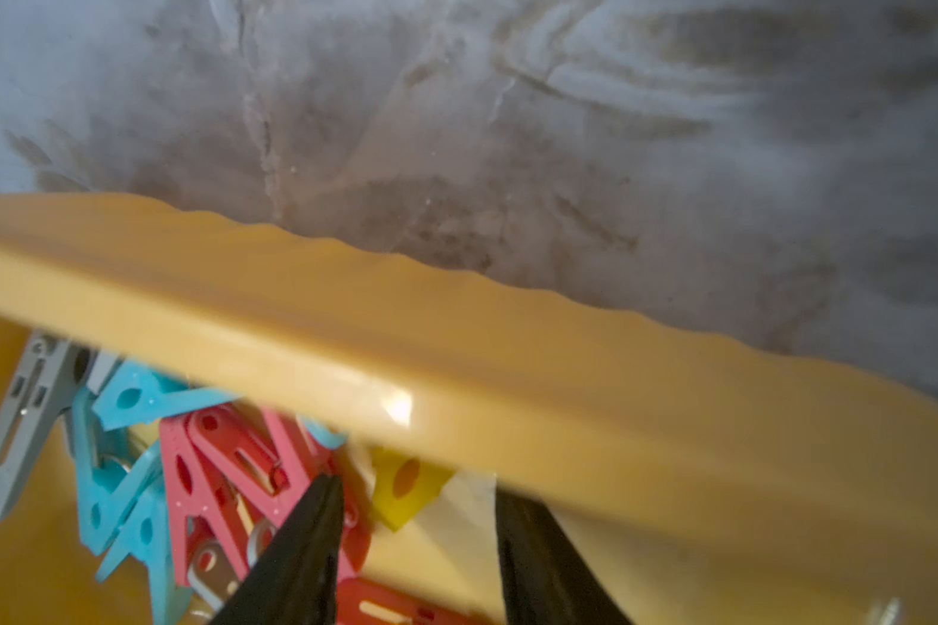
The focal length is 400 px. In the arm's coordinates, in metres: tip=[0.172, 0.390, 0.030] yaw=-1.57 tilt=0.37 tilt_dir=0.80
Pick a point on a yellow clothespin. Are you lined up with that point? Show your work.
Yellow clothespin: at (405, 486)
Where the gripper would land: (423, 494)
Offset right in the picture: about -0.004 m
Offset up in the picture: about 0.004 m
Picture right, in the arm's axes = (cos(yaw), sin(yaw)) = (cos(-1.57), sin(-1.57)) = (0.001, -1.000)
Picture up, in the arm's axes = (-sin(yaw), cos(yaw)) = (1.000, 0.001)
Move = offset right * picture right + offset up * picture up = -0.004 * (0.001, -1.000) + 0.004 * (1.000, 0.001) = (0.004, 0.004) m
New position = tip + move = (0.172, 0.390) + (0.004, 0.004) = (0.176, 0.394) m
Distance to move = sqrt(0.004^2 + 0.004^2) = 0.006 m
Lined up (within 0.02 m)? 0.006 < 0.02, so yes
